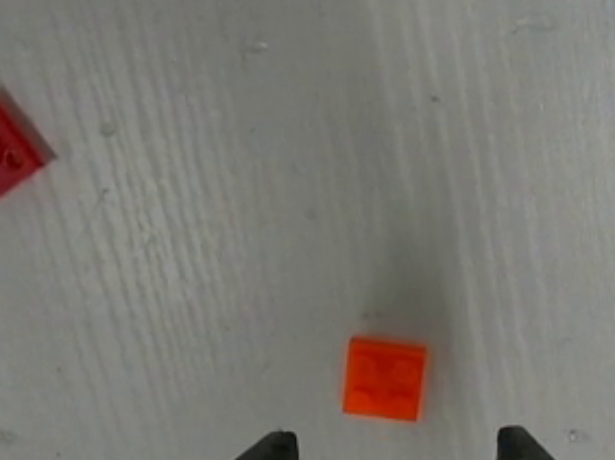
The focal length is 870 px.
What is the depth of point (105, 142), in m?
0.161
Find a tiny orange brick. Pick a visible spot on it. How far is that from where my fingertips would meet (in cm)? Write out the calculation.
Where the fingertips would meet: at (397, 449), depth ~ 14.9 cm
Tiny orange brick: at (384, 376), depth ~ 17.7 cm
Ahead = object depth - fingertip depth = 17.7 - 14.9 = 2.8 cm
Right of the fingertips ~ -0.3 cm
Down from the fingertips ~ -1.1 cm
Straight-line distance = sqrt(ahead**2 + right**2 + down**2) = sqrt(2.8**2 + (-0.3)**2 + (-1.1)**2) = 3.0 cm
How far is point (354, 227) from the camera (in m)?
0.166
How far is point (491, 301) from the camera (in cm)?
17.1
